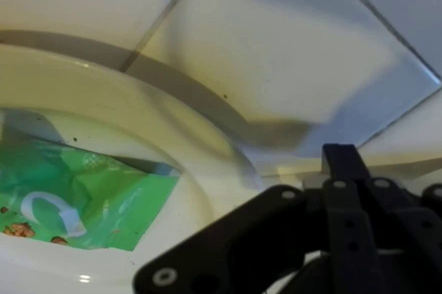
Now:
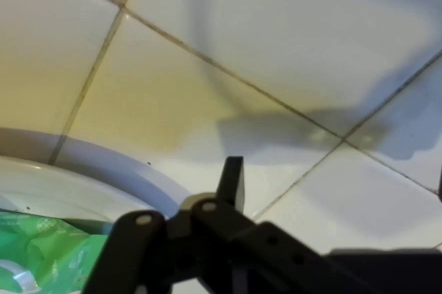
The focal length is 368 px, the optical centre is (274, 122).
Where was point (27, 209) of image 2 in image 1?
[73, 141]
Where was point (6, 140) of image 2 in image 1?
[65, 53]
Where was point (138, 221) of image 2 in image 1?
on the gripper
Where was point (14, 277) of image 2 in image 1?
[60, 214]
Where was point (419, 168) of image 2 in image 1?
out of view
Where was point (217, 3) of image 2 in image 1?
out of view
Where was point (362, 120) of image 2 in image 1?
out of view
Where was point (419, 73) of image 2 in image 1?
out of view
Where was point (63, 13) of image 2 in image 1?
out of view
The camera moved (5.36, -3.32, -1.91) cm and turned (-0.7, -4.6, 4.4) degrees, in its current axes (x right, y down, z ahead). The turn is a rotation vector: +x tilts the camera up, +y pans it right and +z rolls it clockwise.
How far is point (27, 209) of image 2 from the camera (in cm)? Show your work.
In image 1: (73, 141)
Lens distortion: small
Without the rotation = (73, 141) rotated by (0.7, 4.6, -4.4) degrees = (112, 149)
Parallax in x = 112 - 27 = 85 px
Pixels from centre = 112 - 274 = -162 px
Depth = (focal length · move right - pixels from centre · move ahead) / parallax = (368 · 5.36 - (-162) · (-1.91)) / 85 = (1972.48 - 309.42) / 85 = 1663.06 / 85 = 19.6 cm
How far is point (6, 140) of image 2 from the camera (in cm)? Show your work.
In image 1: (65, 53)
Lens distortion: small
Without the rotation = (65, 53) rotated by (0.7, 4.6, -4.4) degrees = (97, 66)
Parallax in x = 97 - 6 = 91 px
Pixels from centre = 97 - 274 = -177 px
Depth = (focal length · move right - pixels from centre · move ahead) / parallax = (368 · 5.36 - (-177) · (-1.91)) / 91 = (1972.48 - 338.07) / 91 = 1634.41 / 91 = 18.0 cm
